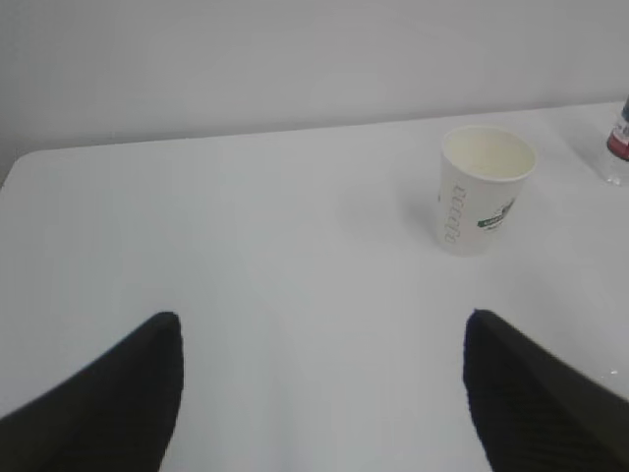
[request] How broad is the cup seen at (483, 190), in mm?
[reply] around 76 millimetres
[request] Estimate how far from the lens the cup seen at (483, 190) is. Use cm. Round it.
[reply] around 44 centimetres
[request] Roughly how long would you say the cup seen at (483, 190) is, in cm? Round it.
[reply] around 12 centimetres
